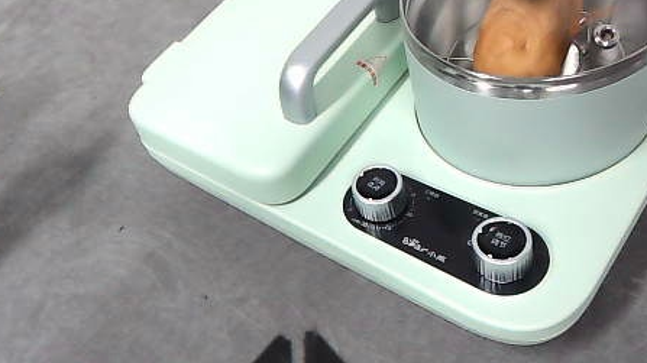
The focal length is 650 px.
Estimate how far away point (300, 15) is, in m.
0.501
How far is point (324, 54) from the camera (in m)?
0.425
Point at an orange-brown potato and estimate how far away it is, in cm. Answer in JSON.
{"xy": [529, 29], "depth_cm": 37.4}
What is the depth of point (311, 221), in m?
0.431
